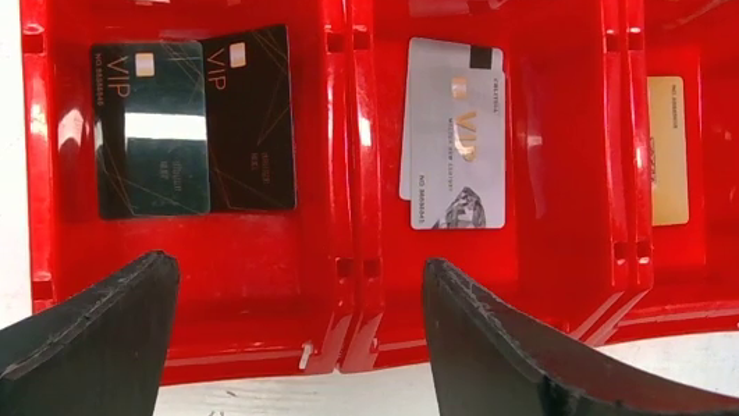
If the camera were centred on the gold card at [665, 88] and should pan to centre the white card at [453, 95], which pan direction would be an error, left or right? right
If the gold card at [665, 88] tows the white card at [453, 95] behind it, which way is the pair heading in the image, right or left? right
